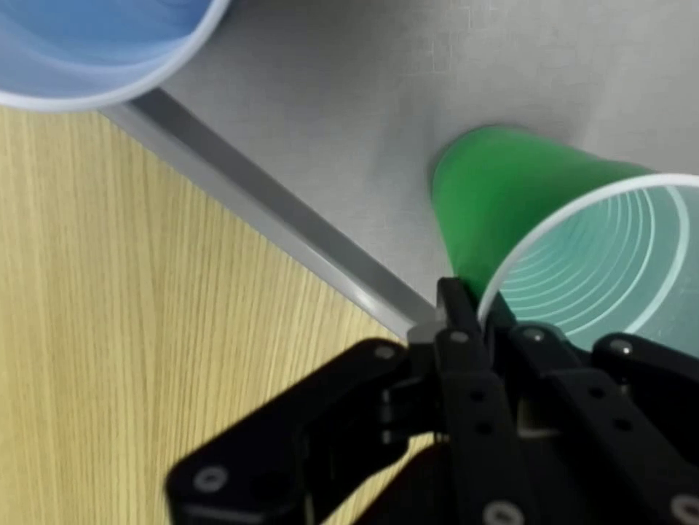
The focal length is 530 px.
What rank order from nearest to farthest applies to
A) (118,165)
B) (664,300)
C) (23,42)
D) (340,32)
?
(23,42)
(664,300)
(340,32)
(118,165)

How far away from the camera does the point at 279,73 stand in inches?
9.29

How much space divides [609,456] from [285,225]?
0.187 meters

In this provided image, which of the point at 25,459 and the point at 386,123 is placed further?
the point at 25,459

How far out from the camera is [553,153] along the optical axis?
7.05 inches

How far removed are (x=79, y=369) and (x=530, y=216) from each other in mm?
258

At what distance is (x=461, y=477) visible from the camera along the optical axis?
0.253 ft

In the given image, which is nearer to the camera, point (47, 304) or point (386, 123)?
point (386, 123)

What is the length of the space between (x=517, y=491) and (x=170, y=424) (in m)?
0.277

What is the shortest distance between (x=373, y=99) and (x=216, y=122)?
72mm

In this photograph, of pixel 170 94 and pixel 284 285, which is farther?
pixel 284 285

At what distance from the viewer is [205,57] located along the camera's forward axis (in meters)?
0.233

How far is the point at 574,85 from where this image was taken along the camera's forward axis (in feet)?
0.787

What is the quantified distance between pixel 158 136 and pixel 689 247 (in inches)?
8.20

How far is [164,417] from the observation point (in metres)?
0.310

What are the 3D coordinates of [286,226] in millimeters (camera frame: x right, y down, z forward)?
(-29, -17, 249)

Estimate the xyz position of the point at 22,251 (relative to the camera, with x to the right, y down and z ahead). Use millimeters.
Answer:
(-160, -5, 268)

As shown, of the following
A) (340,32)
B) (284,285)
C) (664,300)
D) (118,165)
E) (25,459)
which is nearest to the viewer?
(664,300)

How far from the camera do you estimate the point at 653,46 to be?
23.4 cm

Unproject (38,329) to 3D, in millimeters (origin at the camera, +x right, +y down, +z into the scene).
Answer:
(-162, 35, 286)

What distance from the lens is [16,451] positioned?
0.318 m

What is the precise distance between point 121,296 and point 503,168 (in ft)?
0.662

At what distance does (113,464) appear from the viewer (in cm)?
32.4
